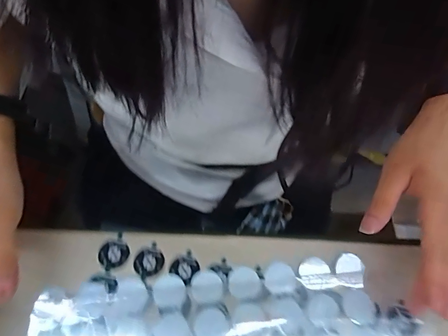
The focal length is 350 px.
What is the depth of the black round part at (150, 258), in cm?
27.7
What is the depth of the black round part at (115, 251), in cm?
27.8
